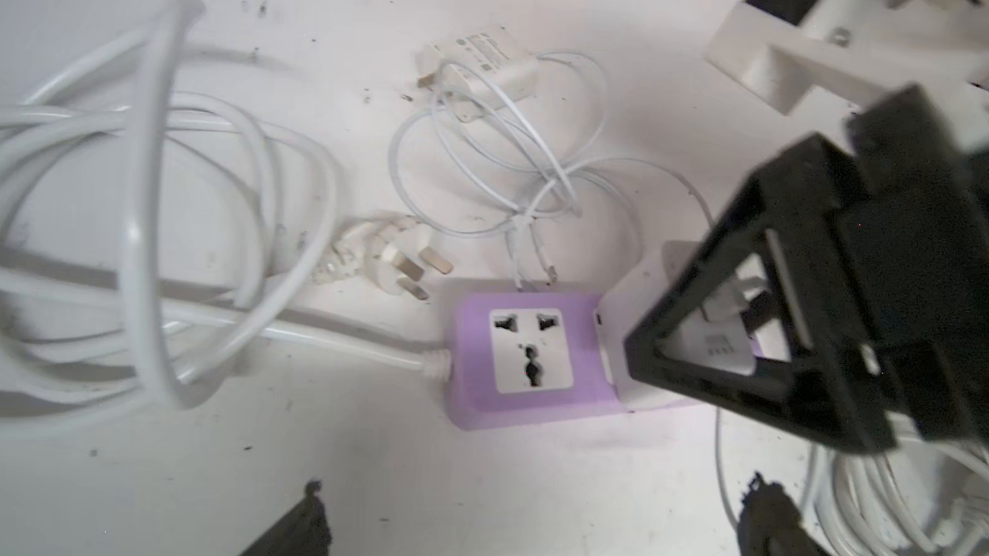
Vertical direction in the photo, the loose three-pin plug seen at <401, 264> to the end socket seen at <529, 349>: down.
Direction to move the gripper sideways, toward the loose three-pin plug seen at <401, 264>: left.
